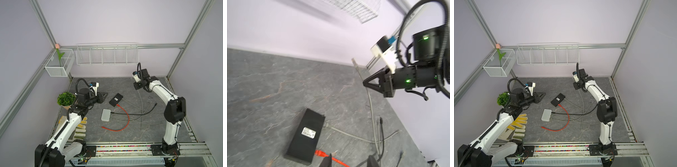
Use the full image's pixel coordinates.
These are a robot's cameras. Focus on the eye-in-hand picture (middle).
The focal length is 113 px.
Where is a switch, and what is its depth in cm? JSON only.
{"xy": [306, 137], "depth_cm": 31.5}
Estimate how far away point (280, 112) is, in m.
0.338
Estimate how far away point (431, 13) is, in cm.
62.1
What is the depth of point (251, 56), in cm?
38.4
